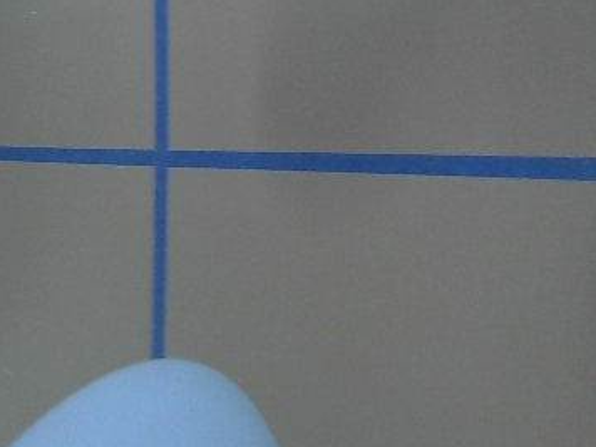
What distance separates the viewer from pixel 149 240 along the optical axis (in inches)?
18.17

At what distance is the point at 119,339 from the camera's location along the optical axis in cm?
47.6

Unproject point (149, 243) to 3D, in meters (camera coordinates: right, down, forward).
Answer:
(-0.089, 0.012, 0.462)

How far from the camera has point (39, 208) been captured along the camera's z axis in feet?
1.666

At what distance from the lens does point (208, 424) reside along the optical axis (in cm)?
14.0

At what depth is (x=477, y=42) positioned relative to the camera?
1.186 ft

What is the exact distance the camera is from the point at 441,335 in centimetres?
37.6

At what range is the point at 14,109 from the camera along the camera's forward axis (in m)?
0.517

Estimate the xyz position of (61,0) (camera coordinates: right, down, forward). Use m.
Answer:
(-0.156, -0.147, 0.493)

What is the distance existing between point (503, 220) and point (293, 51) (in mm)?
140

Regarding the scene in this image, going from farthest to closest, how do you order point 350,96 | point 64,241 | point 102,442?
point 64,241
point 350,96
point 102,442

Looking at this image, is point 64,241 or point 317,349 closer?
point 317,349

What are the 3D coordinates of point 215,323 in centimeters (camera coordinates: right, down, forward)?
(-4.7, 5.7, 44.0)

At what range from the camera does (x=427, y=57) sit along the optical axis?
0.373 metres

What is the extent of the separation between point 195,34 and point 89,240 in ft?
0.487

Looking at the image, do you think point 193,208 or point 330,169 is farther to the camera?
point 193,208

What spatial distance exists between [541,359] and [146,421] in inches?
10.23

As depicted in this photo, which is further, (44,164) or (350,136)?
(44,164)

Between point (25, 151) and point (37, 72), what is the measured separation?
0.177 feet

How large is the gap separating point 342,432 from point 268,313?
0.235 ft

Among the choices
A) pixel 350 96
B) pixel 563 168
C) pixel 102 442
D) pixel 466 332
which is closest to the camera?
pixel 102 442

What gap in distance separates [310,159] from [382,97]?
50 millimetres

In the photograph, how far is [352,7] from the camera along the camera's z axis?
15.40 inches
